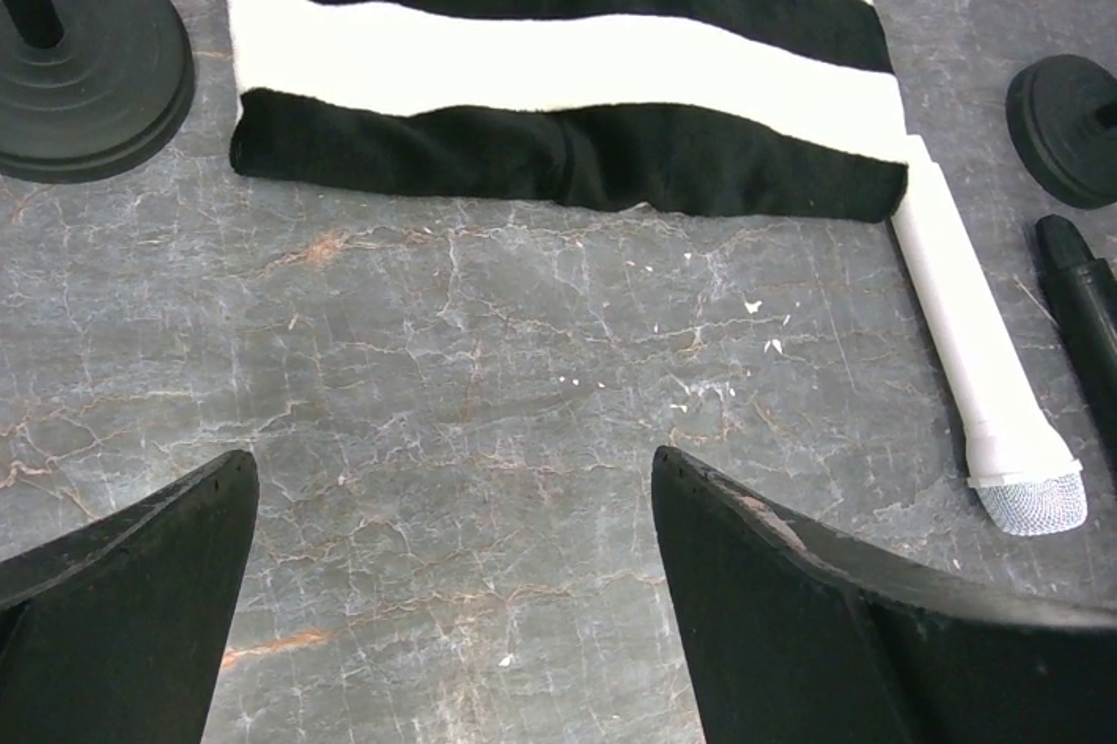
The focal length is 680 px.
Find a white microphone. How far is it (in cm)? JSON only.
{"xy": [1026, 480], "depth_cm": 34.8}
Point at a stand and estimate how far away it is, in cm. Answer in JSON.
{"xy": [49, 85], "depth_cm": 27.2}
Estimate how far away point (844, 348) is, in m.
0.382
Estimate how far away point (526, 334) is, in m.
0.329
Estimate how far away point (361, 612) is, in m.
0.282
